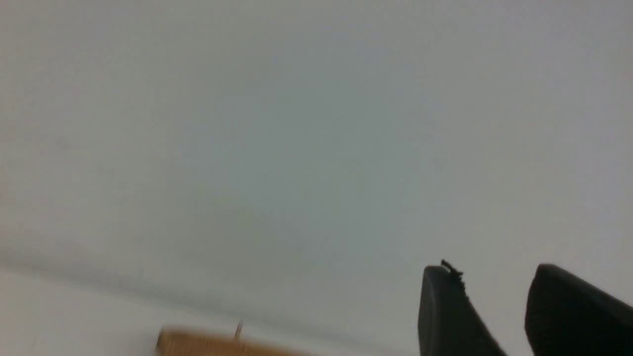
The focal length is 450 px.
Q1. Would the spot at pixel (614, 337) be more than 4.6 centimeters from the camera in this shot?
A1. Yes

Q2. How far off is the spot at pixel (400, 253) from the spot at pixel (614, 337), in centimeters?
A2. 58.6 centimeters

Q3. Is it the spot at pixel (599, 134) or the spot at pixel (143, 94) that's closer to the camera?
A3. The spot at pixel (143, 94)

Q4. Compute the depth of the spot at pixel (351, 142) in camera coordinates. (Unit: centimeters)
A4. 61.9 centimeters

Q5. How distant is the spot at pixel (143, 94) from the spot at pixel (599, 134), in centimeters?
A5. 64.8 centimeters

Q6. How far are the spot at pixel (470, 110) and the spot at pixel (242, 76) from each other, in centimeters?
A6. 32.0 centimeters

